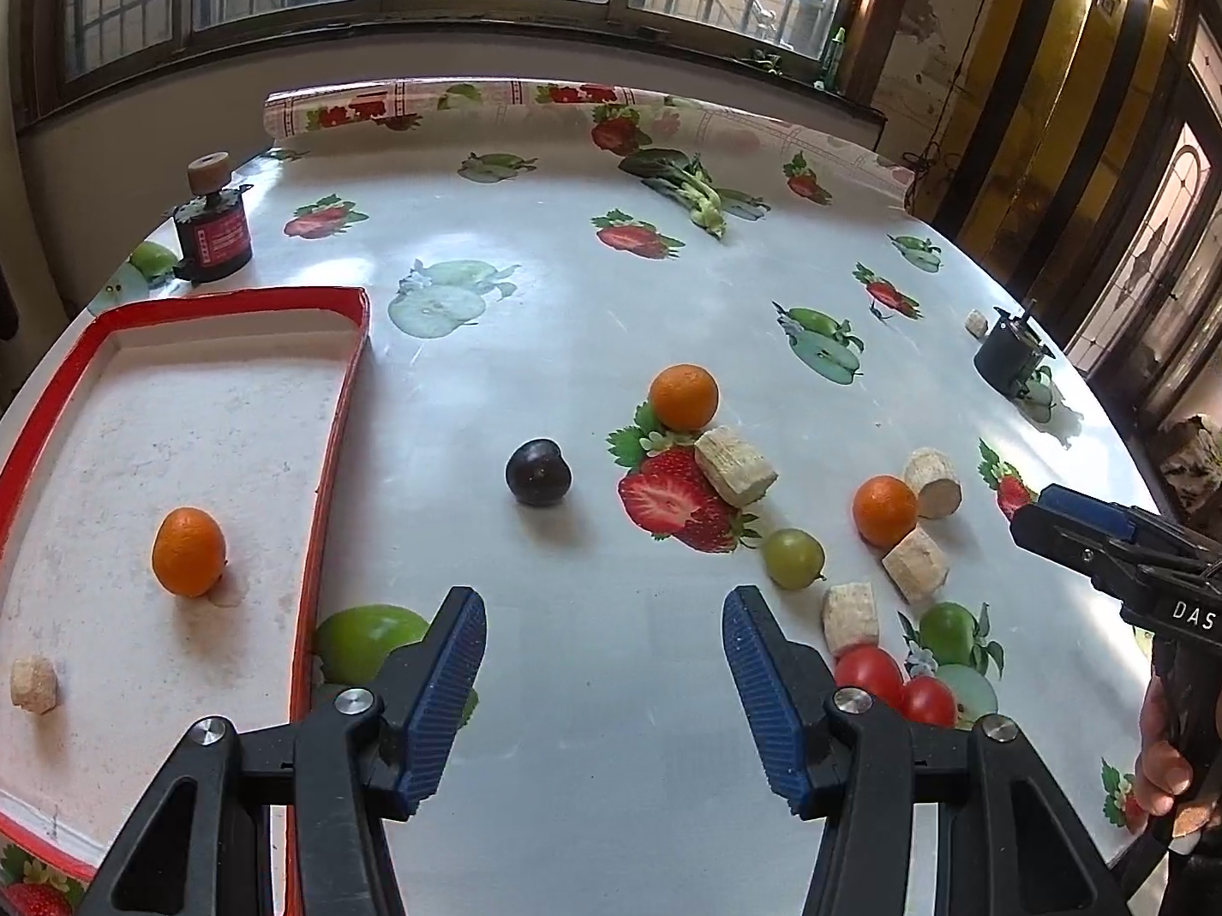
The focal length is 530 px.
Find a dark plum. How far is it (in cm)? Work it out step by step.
Pixel: (537, 472)
Endpoints: (522, 443), (552, 506)
Size in pixels = √((552 − 522)² + (506 − 443)²) = 70 px
Actual size ≈ 2.9 cm
Distance from the camera = focal length × actual size ÷ size in pixels = 530 × 2.9 ÷ 70 = 22.0 cm
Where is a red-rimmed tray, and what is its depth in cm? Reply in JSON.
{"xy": [258, 470], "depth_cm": 20.7}
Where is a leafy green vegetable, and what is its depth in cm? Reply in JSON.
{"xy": [690, 187], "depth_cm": 47.6}
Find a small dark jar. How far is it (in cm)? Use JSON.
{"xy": [212, 230], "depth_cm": 27.2}
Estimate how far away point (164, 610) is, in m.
0.15
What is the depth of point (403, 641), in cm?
17.6
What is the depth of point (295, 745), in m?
0.06
